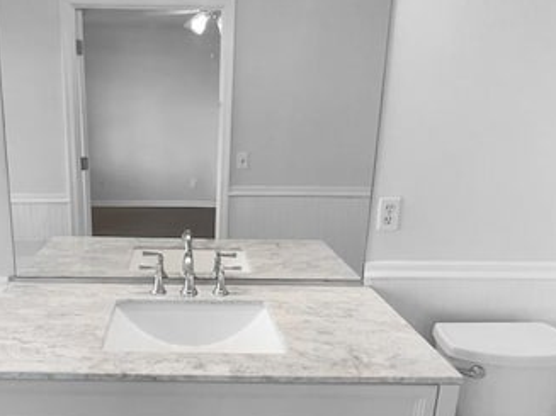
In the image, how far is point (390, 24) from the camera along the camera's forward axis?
159 centimetres

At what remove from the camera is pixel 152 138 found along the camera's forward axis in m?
1.47

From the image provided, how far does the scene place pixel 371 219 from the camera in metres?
1.70

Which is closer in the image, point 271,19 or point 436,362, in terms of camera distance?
point 436,362

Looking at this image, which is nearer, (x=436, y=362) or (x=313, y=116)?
(x=436, y=362)

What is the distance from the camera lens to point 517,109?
1.71 metres

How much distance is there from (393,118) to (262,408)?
0.97 m

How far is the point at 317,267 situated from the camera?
1655 mm

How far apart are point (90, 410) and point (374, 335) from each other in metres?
0.70

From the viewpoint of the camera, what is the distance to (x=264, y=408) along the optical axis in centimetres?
108

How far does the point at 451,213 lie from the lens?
1749 millimetres

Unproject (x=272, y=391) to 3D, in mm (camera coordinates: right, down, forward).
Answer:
(-16, 393, 1078)

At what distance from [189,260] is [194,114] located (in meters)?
0.43

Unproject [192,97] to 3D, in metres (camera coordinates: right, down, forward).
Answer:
(-0.25, -0.32, 1.48)

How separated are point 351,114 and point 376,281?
21.3 inches

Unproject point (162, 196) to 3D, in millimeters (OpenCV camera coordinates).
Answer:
(-356, -35, 1518)

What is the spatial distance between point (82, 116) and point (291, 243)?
75 cm

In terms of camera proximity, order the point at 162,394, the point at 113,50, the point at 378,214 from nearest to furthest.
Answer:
the point at 162,394
the point at 113,50
the point at 378,214

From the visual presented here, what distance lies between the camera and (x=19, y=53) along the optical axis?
4.64 ft

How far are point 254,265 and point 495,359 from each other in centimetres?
73

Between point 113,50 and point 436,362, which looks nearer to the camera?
point 436,362

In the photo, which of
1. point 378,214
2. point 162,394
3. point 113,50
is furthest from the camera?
point 378,214

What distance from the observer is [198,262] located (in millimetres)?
1573
